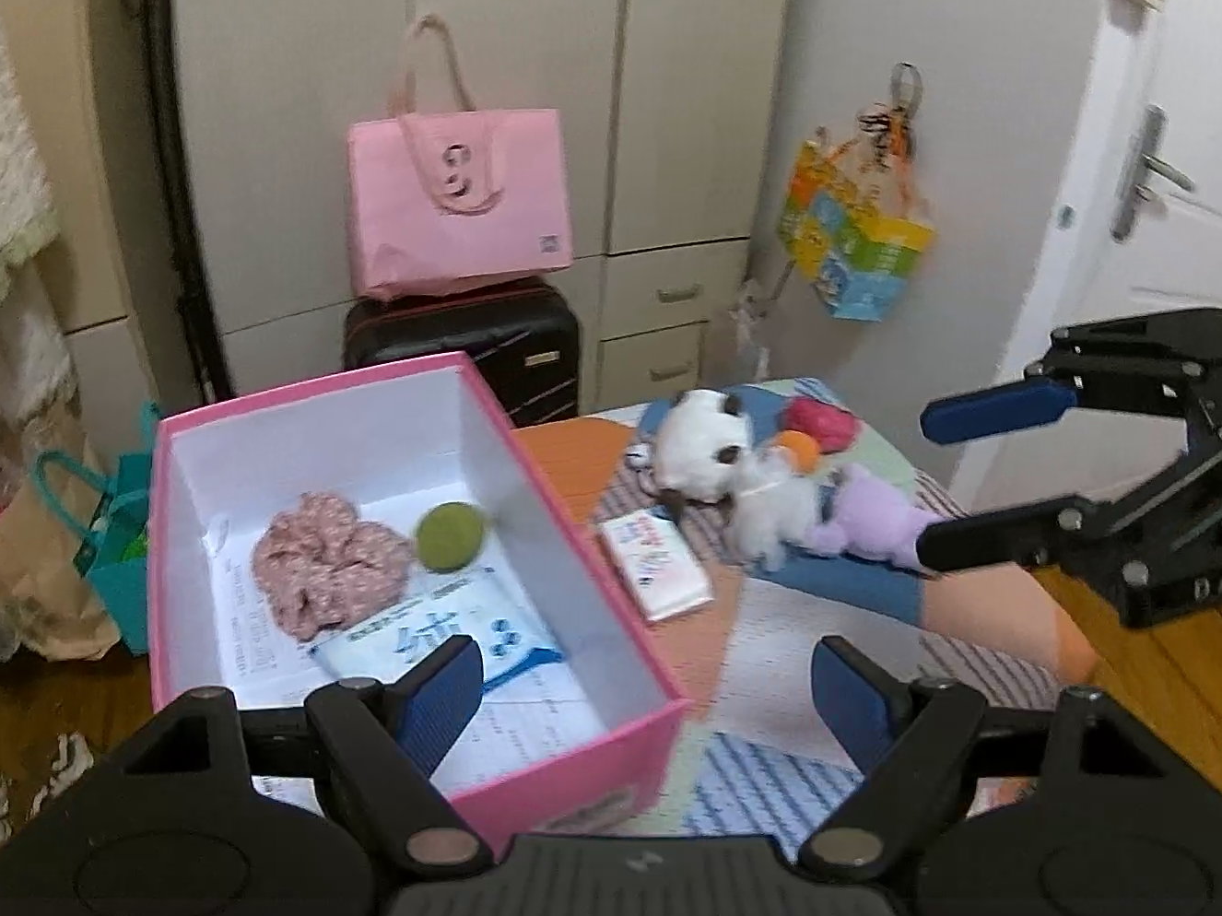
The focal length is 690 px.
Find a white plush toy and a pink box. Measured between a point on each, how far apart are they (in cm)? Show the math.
White plush toy: at (778, 506), depth ≈ 45.0 cm
Pink box: at (414, 435), depth ≈ 44.5 cm
Offset across the image ≈ 24.7 cm
Depth offset = 45.0 - 44.5 = 0.5 cm
Total distance = √(offset across the image² + depth offset²) = √(24.7² + 0.5²) = 24.7 cm
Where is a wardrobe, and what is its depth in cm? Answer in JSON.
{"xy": [644, 28], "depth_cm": 95.8}
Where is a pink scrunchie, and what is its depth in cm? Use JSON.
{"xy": [327, 569], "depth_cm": 36.8}
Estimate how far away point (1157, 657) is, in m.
1.23
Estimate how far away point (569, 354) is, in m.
1.02
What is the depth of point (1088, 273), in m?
0.83
